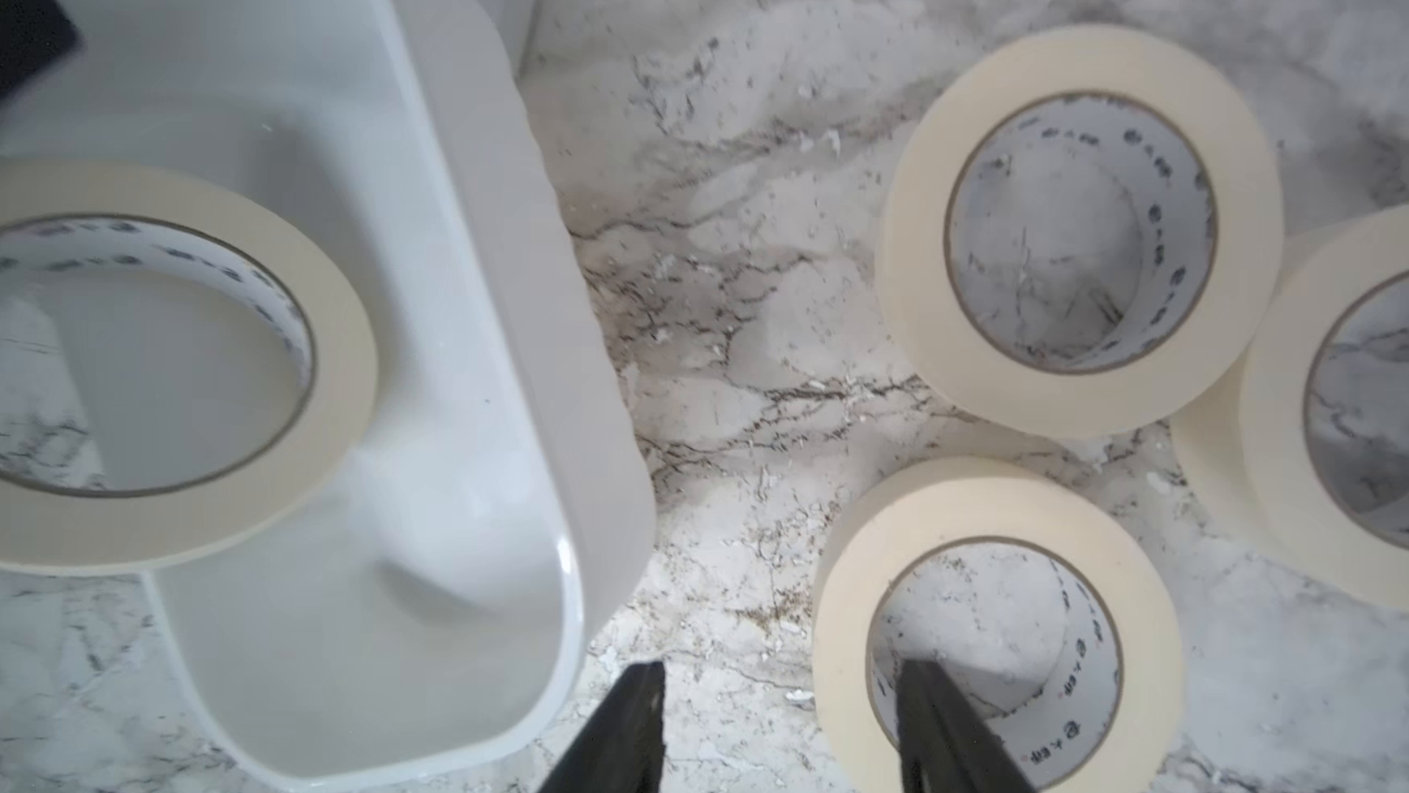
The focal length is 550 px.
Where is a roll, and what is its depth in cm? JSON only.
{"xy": [1106, 93], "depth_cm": 16.5}
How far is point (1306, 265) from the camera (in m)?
0.160
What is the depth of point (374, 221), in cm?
21.7
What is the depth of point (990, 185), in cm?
20.2
